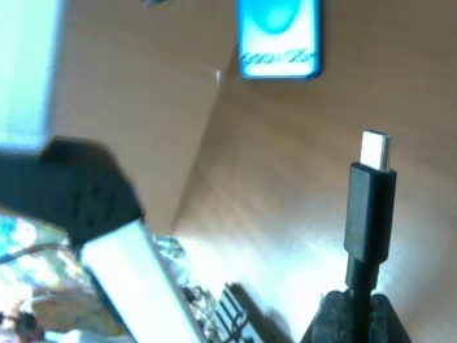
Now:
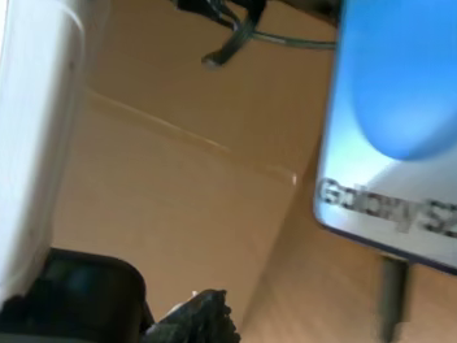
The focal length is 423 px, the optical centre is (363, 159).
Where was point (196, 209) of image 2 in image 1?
[121, 107]
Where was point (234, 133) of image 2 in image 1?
[153, 28]
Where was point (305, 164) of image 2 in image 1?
[227, 61]
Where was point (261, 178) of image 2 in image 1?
[185, 75]
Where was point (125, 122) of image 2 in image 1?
hidden
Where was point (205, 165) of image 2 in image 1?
[125, 62]
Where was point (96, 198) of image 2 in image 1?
hidden
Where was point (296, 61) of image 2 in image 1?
out of view
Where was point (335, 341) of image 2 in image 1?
[275, 216]
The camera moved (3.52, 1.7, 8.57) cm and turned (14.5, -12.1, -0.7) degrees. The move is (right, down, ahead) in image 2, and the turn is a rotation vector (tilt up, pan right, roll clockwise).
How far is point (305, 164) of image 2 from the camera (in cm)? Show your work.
In image 1: (227, 61)
Lens distortion: small
Without the rotation = (227, 61) rotated by (-14.5, 12.1, 0.7) degrees = (324, 171)
Disparity in x = 324 - 305 = 19 px
Pixels from centre = 324 - 363 = -39 px
Depth = (focal length · move right - pixels from centre · move ahead) / disparity = (423 · 3.52 - (-39) · 8.57) / 19 = (1488.96 - (-334.23)) / 19 = 1823.19 / 19 = 96.0 cm
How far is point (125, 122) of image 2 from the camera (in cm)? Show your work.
In image 1: hidden, so can't triangulate
Estimated depth ≈ 79.6 cm
